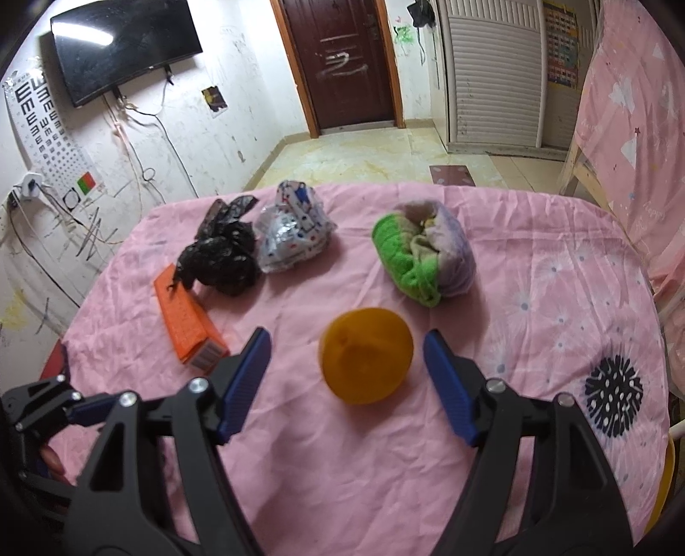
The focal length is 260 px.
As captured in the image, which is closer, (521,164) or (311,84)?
(521,164)

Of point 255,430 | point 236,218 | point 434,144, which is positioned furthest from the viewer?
point 434,144

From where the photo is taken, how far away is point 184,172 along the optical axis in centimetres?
117.2

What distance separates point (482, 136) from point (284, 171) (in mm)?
1557

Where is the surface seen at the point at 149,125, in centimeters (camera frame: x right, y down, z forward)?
(-96.2, -70.4, 86.3)

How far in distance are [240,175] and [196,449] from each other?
1971 millimetres

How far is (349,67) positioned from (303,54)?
43.0 cm

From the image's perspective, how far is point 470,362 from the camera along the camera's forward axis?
0.086 metres

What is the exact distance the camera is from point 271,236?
0.169 meters

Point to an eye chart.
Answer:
(46, 141)

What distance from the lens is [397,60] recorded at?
1663 mm

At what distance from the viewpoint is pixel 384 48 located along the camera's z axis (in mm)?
1639

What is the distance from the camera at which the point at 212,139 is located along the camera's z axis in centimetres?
138.2

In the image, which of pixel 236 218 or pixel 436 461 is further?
pixel 236 218

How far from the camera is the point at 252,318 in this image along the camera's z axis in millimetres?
155

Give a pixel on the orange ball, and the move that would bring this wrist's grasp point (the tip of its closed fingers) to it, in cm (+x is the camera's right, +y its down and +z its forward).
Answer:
(366, 362), offset (0.7, 0.0, -2.8)

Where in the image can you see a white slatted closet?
(492, 72)

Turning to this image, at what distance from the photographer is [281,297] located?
0.161 meters

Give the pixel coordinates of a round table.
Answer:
(534, 299)

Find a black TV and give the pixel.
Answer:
(124, 46)

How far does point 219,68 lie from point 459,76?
1.642 metres

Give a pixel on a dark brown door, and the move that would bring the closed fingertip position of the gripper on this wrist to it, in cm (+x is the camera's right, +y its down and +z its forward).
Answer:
(342, 59), offset (-3.7, -189.7, 165.1)

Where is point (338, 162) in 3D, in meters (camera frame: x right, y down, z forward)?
(-0.060, -0.812, 1.880)
